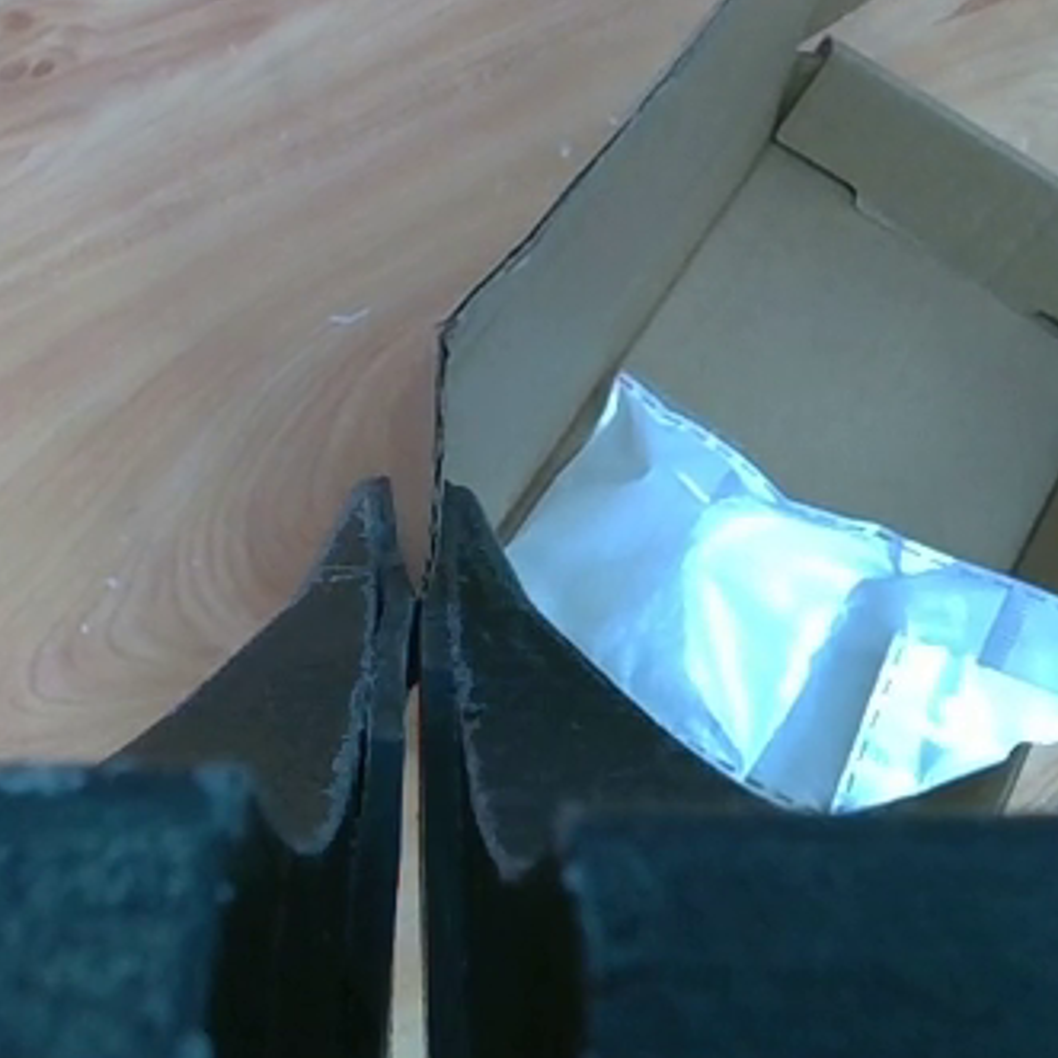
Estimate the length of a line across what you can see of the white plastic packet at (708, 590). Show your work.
Physical size ≈ 8.1 cm
Opposite edges: (534, 505), (1022, 744)
Size in the image = √((1022 − 534)² + (744 − 505)²) = 543 px
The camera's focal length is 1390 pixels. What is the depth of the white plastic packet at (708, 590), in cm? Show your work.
Depth = focal length × physical size ÷ size in the image = 1390 × 8.1 ÷ 543 = 20.7 cm
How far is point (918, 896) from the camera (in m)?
0.03
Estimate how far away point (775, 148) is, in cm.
25.9
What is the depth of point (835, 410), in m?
0.25
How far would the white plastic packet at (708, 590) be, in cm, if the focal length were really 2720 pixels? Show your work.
Depth = focal length × physical size ÷ size in the image = 2720 × 8.1 ÷ 543 = 40.6 cm
